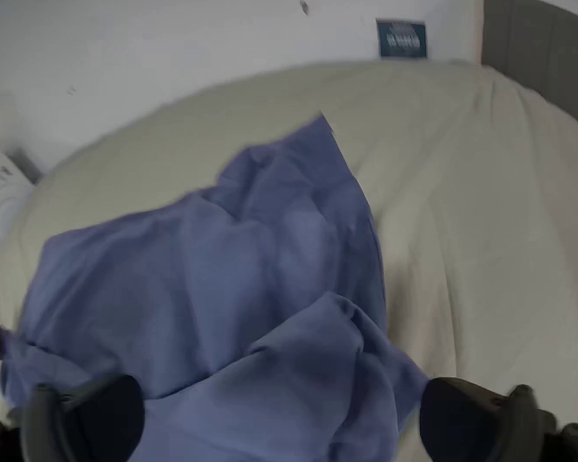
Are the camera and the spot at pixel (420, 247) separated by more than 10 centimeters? yes
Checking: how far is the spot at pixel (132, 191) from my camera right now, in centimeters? 38.0
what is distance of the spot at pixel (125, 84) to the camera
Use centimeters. 71.9
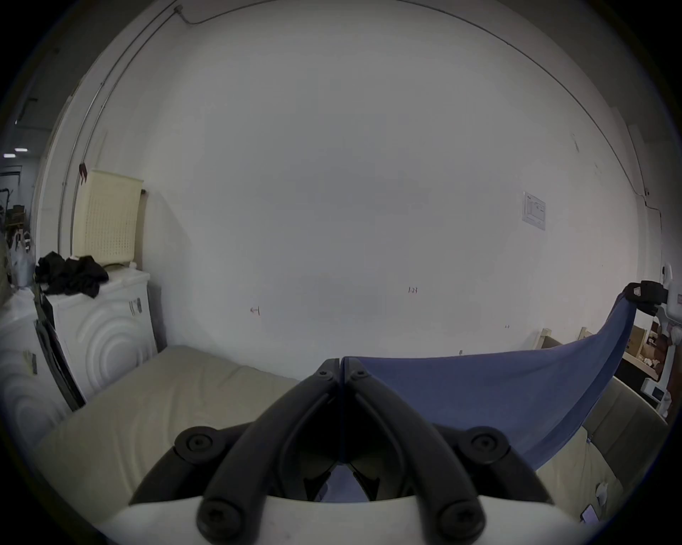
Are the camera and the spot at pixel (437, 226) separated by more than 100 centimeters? no
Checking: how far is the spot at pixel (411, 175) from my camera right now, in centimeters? 72.0
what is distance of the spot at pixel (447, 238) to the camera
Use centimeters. 75.3
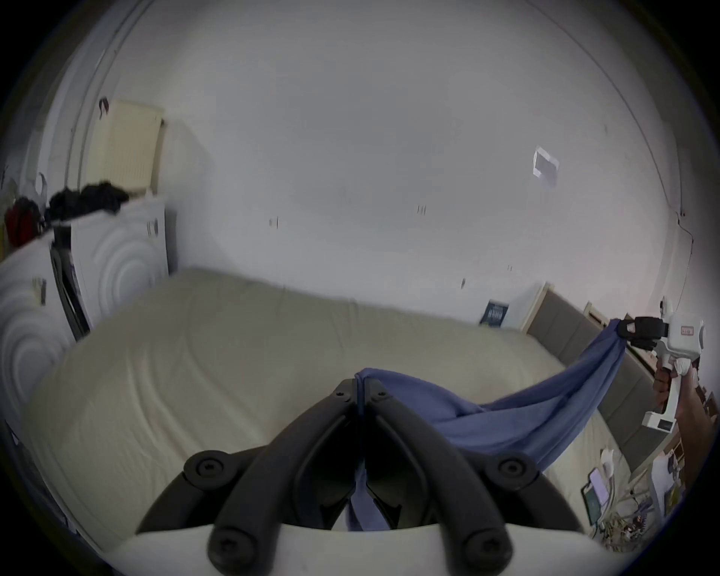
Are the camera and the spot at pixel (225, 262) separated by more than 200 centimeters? no
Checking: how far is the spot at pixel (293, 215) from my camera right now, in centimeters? 89.8
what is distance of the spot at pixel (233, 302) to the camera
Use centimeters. 73.3
